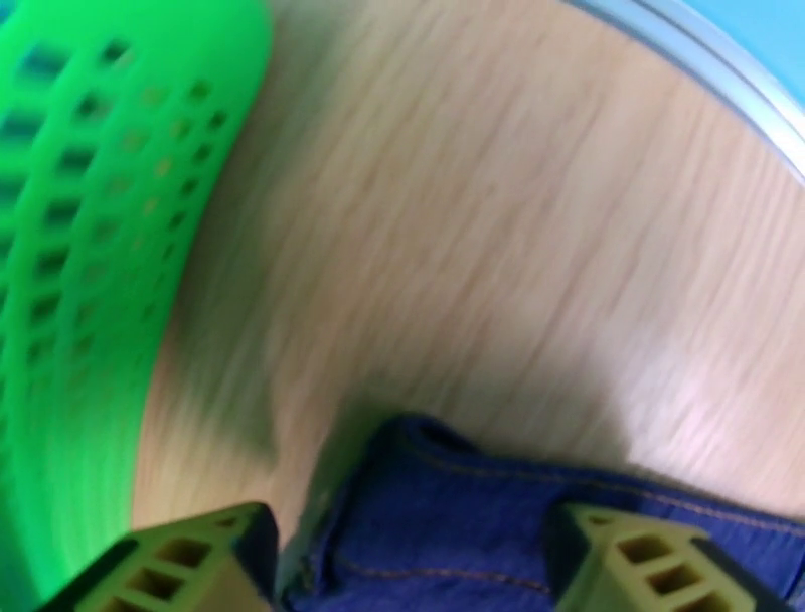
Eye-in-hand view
Would pulling the basket seen at [127, 99] to the left bring it closer to the centre of the photo?

No

Where, right or left, would the basket seen at [127, 99] be in a top-bottom flipped copy of the picture?

Left

